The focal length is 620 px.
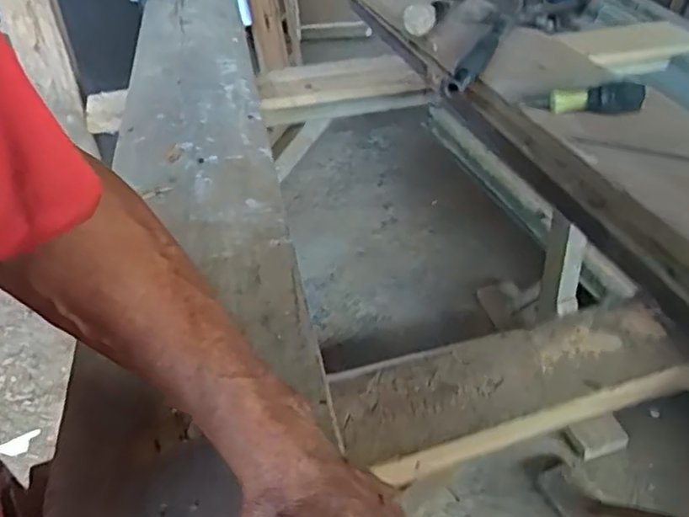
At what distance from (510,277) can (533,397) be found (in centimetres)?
141.8

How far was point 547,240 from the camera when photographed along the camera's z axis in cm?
173.6

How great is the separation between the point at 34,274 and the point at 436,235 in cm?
186.2

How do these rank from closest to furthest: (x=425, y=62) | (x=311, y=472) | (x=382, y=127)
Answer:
(x=311, y=472) → (x=425, y=62) → (x=382, y=127)

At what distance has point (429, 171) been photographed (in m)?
2.33

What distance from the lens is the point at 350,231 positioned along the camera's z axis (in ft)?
7.04

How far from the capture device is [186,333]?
325mm

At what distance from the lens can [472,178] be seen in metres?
2.12

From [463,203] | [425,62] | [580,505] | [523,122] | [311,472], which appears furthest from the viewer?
[463,203]

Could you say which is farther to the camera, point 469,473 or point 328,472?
point 469,473

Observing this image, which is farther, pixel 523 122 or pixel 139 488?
pixel 523 122

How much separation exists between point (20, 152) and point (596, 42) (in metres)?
1.13

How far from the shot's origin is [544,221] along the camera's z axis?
172.3cm

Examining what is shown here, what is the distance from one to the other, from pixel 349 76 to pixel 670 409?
1.06m

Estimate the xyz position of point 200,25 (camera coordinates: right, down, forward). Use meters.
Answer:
(-0.271, -0.439, 1.176)

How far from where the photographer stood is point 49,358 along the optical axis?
1599mm

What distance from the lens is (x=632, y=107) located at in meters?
0.75

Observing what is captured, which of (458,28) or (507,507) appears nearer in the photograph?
(458,28)

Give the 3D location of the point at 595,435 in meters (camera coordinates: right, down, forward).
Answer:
(0.589, 0.416, 1.462)

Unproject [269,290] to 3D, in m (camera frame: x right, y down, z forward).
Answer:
(-0.064, 0.027, 0.534)

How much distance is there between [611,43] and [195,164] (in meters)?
0.85

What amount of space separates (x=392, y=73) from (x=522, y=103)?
0.955 feet

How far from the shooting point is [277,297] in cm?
52.4
